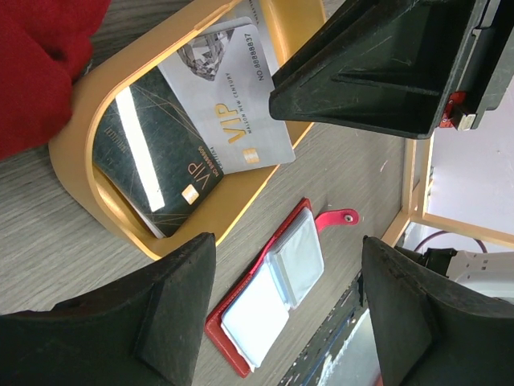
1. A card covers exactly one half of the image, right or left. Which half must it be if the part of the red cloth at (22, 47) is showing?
Right
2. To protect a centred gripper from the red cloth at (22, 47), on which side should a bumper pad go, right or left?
Left
